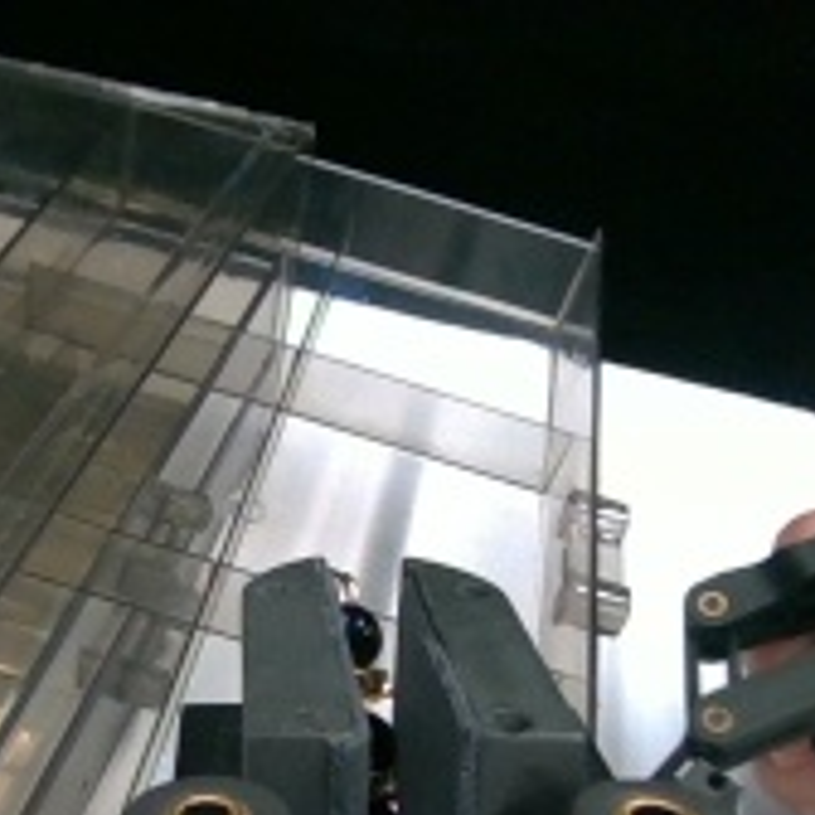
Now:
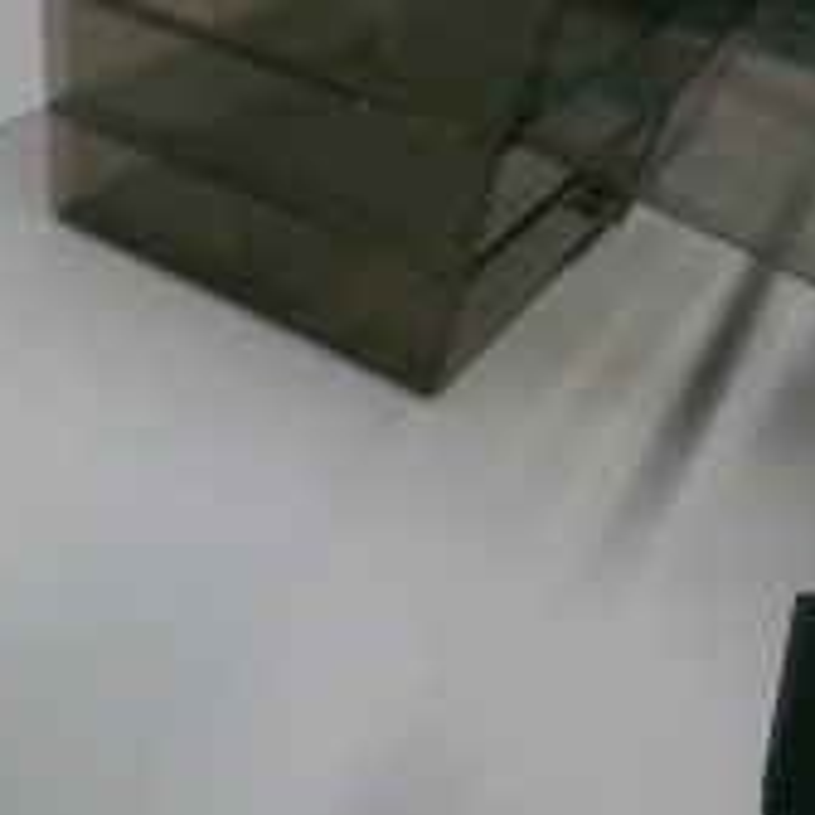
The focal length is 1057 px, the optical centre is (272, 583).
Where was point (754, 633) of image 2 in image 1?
out of view
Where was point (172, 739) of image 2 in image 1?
out of view
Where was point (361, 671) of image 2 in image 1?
out of view
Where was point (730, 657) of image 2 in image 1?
out of view
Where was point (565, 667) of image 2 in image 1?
out of view
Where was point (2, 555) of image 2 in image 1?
out of view
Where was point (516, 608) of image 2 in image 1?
out of view
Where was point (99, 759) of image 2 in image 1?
out of view
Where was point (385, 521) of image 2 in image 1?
out of view
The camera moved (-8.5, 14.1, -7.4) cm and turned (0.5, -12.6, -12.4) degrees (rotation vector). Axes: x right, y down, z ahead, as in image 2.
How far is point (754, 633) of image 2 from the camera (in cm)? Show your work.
Same point in image 1: out of view, so can't triangulate
Depth by eye ≈ 23.8 cm
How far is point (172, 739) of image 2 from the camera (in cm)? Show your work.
Same point in image 1: out of view, so can't triangulate
Depth by eye ≈ 20.1 cm
